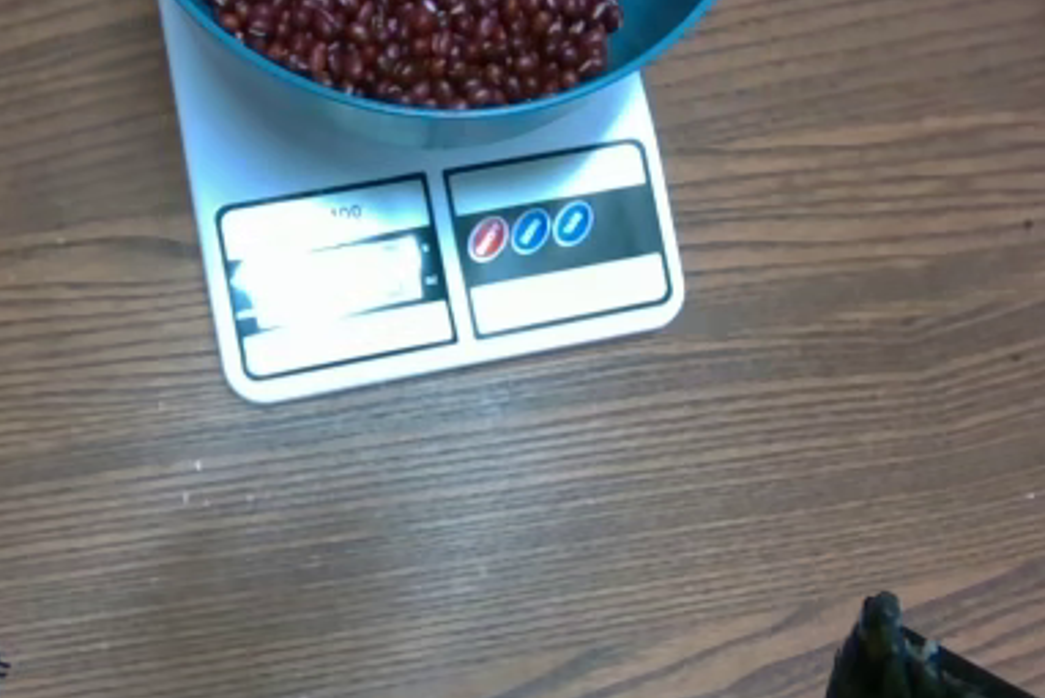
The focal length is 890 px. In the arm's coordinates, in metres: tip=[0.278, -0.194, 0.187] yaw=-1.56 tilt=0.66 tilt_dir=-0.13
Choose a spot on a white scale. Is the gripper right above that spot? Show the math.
White scale: at (406, 264)
Where the gripper would land: (353, 567)
Gap right in the picture ≈ 0.014 m
Gap up in the picture ≈ 0.096 m
Picture right, in the arm's axes = (cos(yaw), sin(yaw)) = (cos(-1.56), sin(-1.56)) = (0.011, -1.000)
Picture up, in the arm's axes = (-sin(yaw), cos(yaw)) = (1.000, 0.011)
Move = gap right · picture right + gap up · picture up = 0.014 · (0.011, -1.000) + 0.096 · (1.000, 0.011) = (0.096, -0.013) m
Target = tip + move = (0.278, -0.194) + (0.096, -0.013) = (0.374, -0.207) m
Distance to move = √(0.096² + (-0.013)²) = 0.097 m
Lined up (within 0.02 m)? 0.097 ≥ 0.02, so no
